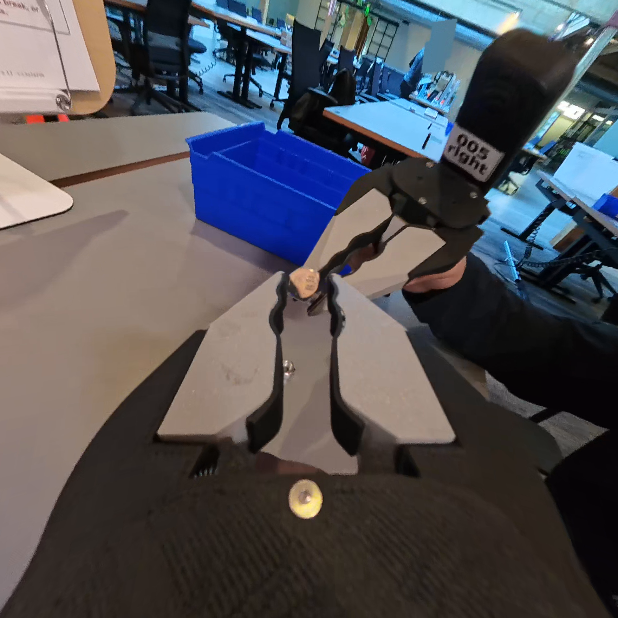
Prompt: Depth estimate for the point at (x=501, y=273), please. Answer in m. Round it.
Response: That's 2.62 m.

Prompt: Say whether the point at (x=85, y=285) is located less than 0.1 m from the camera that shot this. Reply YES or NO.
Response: NO

